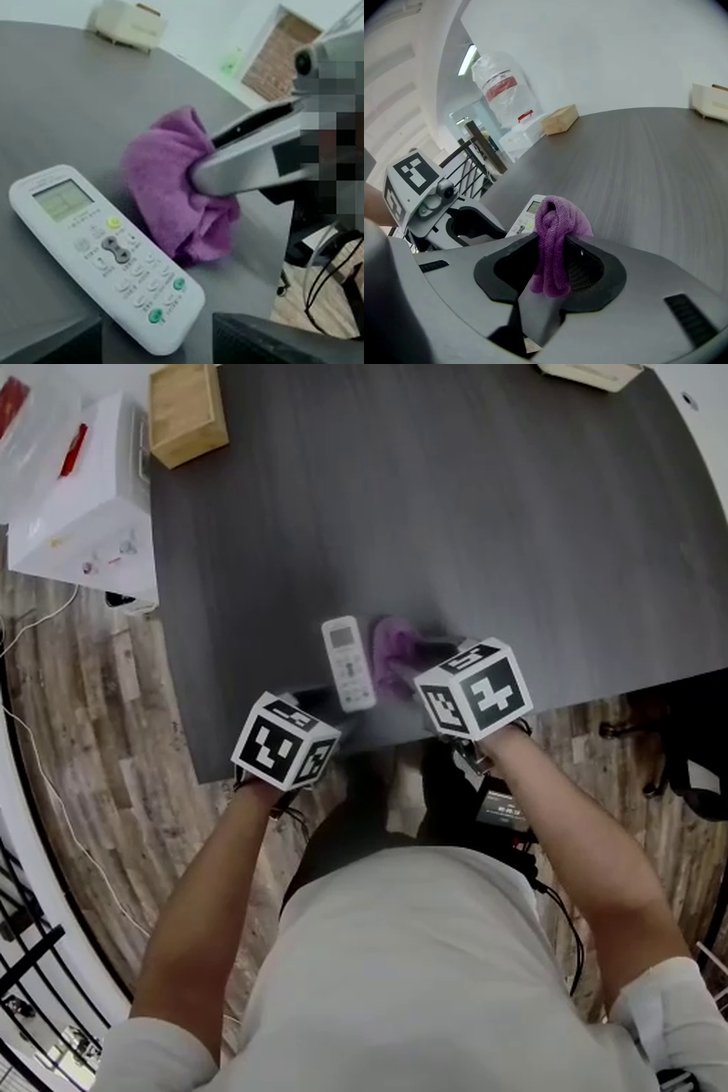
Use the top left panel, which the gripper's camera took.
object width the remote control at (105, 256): 4.6 cm
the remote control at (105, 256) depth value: 11.1 cm
